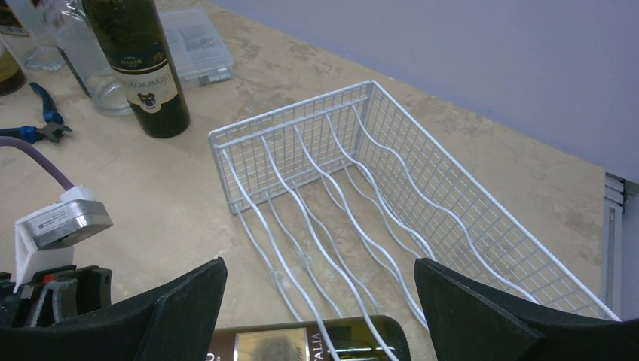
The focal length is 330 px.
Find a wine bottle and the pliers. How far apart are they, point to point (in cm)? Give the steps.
Wine bottle: at (123, 19), depth ~ 35.9 cm
Pliers: at (56, 124), depth ~ 47.2 cm
Gap in the image plane ~ 19.4 cm
Depth gap = 47.2 - 35.9 = 11.3 cm
Straight-line distance = sqrt(gap in the image plane**2 + depth gap**2) = sqrt(19.4**2 + 11.3**2) = 22.5 cm
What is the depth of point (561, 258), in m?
0.441
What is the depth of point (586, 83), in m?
0.495
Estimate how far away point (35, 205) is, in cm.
41.3
